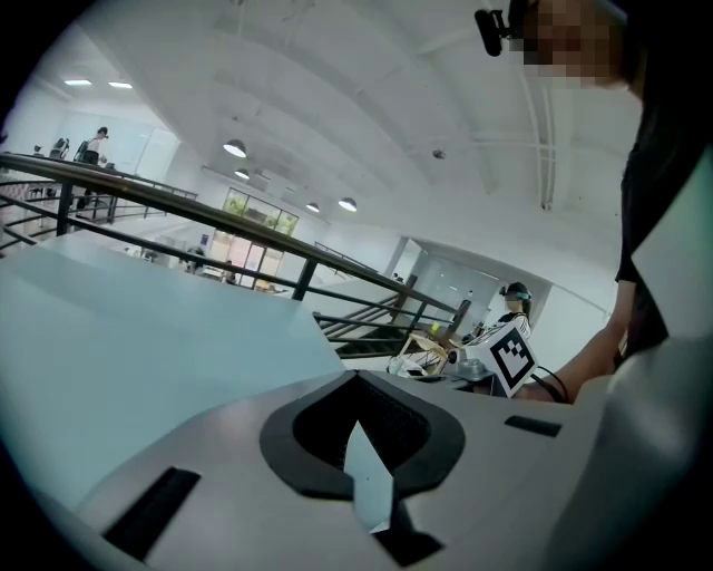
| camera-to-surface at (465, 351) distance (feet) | 0.6 |
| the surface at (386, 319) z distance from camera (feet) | 12.8 |
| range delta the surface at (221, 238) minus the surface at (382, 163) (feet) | 8.0 |
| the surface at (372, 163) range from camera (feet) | 13.0 |
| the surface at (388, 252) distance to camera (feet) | 15.7 |
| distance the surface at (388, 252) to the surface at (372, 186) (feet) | 7.5 |
